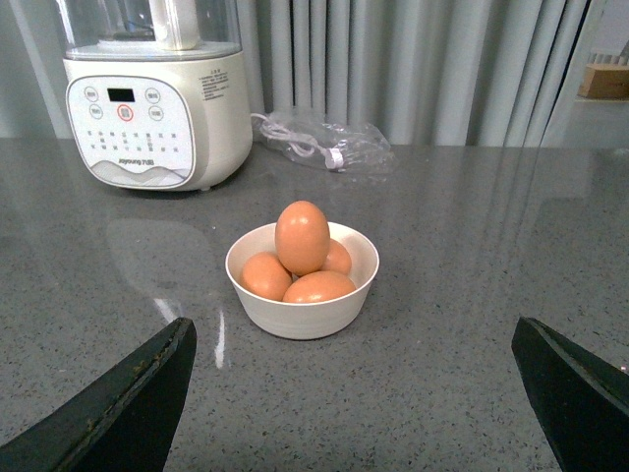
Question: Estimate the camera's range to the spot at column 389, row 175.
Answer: around 58.7 cm

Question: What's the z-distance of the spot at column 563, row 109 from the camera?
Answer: around 67.0 cm

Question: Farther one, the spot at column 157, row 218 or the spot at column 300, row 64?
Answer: the spot at column 300, row 64

